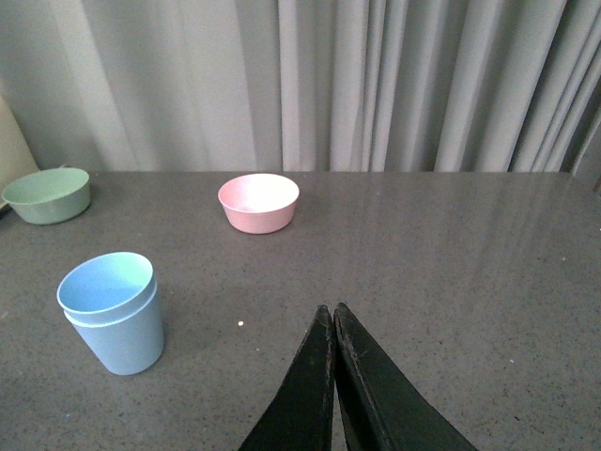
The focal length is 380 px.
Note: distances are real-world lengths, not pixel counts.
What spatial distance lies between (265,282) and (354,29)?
41.4 cm

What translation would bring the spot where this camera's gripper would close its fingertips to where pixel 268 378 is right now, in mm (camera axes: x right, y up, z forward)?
(-38, -116, 248)

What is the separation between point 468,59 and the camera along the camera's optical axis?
2.053ft

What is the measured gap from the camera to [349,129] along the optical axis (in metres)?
0.68

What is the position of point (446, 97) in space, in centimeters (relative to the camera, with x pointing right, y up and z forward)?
(27.0, 24.6, 69.0)

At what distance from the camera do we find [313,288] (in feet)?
1.48

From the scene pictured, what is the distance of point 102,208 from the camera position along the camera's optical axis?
0.62m

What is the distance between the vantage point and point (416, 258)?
503 millimetres

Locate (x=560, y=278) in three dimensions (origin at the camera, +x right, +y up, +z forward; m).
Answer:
(0.328, -0.062, 0.469)

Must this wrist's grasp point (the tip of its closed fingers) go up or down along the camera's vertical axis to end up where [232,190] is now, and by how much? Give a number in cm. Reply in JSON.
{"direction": "up", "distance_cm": 8.6}

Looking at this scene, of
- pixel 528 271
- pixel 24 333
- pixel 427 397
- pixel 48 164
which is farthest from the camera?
pixel 48 164

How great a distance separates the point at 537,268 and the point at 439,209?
174 mm

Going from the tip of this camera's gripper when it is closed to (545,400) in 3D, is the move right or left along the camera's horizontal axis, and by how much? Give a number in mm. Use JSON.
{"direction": "right", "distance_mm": 209}

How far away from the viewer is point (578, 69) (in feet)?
1.98

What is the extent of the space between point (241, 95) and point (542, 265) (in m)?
0.54

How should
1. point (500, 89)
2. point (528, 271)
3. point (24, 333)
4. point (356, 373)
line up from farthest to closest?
point (500, 89) → point (528, 271) → point (24, 333) → point (356, 373)

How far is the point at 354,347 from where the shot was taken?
8.0cm

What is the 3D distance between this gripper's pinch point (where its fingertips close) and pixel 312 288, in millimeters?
355

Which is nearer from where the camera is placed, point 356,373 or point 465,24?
point 356,373

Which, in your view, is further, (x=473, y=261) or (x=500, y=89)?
(x=500, y=89)

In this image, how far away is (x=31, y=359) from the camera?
1.200 ft

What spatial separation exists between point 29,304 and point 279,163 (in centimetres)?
47.3

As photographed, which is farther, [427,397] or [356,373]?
[427,397]

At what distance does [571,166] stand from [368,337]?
32.97 inches

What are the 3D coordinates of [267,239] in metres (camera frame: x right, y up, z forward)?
(-0.049, -0.013, 0.543)

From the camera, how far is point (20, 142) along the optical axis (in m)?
0.64

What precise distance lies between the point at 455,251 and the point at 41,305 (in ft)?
1.73
